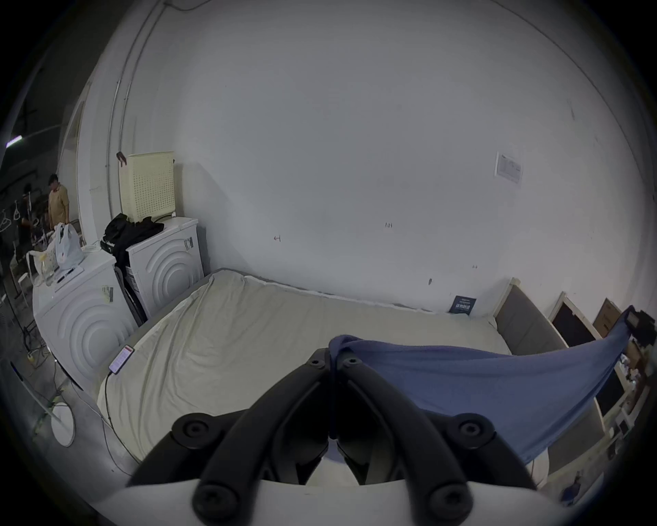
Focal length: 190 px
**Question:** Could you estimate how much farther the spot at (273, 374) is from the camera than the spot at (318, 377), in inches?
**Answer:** approximately 22 inches

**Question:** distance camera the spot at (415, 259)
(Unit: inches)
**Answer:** approximately 41 inches

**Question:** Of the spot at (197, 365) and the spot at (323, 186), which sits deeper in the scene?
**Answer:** the spot at (323, 186)

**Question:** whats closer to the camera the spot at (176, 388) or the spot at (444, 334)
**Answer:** the spot at (176, 388)

